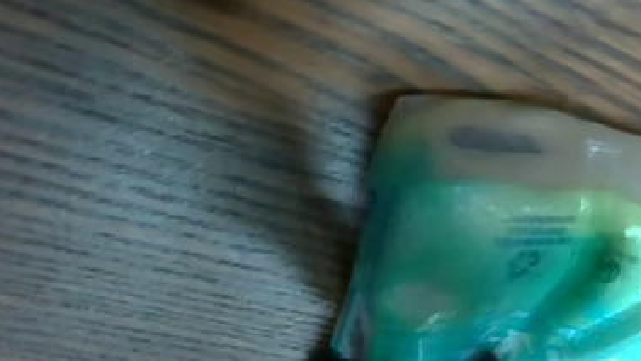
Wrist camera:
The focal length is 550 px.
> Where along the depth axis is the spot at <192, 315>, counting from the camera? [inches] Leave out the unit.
4.2
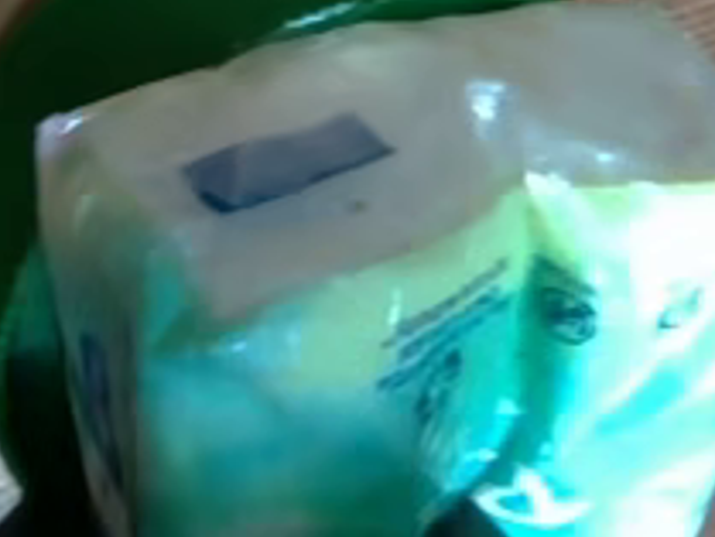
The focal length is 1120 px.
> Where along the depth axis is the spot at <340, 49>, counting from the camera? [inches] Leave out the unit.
3.5
